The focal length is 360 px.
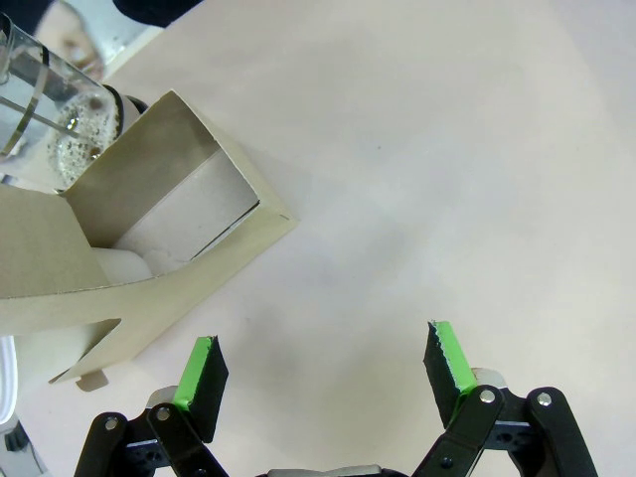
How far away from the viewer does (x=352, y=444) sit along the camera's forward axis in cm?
22.9

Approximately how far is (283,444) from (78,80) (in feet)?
0.94

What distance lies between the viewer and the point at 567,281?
215 millimetres

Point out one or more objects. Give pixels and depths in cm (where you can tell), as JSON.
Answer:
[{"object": "brown cardboard carrier", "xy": [149, 234], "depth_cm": 26.3}, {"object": "clear glass jug", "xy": [44, 110]}]

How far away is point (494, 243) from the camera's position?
8.89 inches

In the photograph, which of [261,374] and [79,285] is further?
[261,374]

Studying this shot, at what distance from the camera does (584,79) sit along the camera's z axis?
0.22 metres

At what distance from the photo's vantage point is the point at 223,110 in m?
0.26

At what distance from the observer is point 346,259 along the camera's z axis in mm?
240

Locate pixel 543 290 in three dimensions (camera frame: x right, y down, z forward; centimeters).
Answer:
(15.9, 3.3, 21.8)

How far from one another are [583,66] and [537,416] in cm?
29.8

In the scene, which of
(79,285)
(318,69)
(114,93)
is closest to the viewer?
(79,285)

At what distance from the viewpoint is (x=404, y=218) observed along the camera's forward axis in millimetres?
236

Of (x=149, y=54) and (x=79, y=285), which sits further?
(x=149, y=54)

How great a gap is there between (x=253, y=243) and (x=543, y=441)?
18.0cm

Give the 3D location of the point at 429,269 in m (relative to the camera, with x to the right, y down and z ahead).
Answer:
(0.074, 0.017, 0.231)

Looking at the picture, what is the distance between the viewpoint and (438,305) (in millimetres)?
229

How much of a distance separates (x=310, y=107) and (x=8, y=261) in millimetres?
217
